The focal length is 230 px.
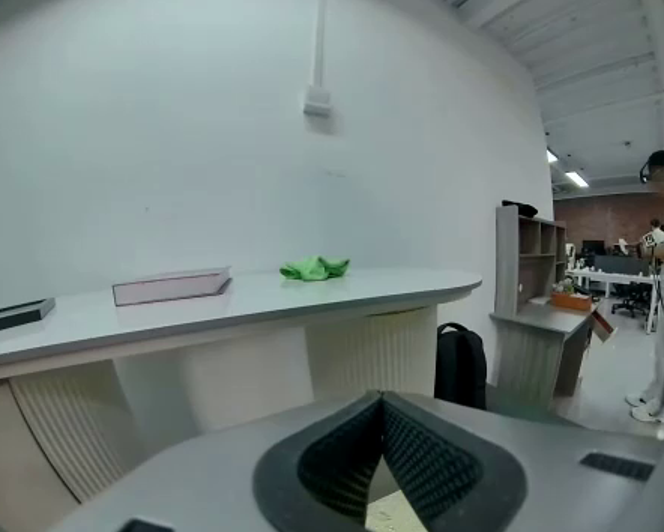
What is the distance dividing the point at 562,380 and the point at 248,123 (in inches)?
90.97

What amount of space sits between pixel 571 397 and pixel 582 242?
4886 millimetres

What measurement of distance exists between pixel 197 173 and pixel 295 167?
0.945 ft

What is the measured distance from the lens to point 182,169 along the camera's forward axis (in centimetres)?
59.8

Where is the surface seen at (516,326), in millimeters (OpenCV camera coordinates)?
(966, 317, 928)

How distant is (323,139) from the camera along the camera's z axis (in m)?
0.714

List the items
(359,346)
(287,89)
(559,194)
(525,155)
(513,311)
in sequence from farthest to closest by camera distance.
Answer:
(559,194), (525,155), (513,311), (287,89), (359,346)

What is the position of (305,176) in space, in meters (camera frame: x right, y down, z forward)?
(-0.087, -0.281, 0.705)

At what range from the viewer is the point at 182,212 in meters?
0.606

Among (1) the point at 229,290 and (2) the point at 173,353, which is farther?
(2) the point at 173,353

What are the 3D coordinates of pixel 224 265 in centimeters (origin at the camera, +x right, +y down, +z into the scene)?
(-31.1, -0.5, 64.7)

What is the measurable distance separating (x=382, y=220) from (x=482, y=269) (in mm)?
634

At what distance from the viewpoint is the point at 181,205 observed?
1.981ft

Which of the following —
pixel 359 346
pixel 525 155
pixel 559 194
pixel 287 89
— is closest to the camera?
pixel 359 346

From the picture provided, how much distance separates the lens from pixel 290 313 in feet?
0.711

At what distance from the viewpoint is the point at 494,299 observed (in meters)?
1.030

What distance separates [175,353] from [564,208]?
6858mm

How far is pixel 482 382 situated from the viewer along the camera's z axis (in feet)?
2.131

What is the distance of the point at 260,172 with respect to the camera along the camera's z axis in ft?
2.181

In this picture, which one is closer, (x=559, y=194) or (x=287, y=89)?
(x=287, y=89)

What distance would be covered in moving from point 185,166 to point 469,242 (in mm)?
1131

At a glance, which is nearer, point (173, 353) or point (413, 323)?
point (413, 323)

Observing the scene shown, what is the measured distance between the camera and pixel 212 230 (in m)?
0.634
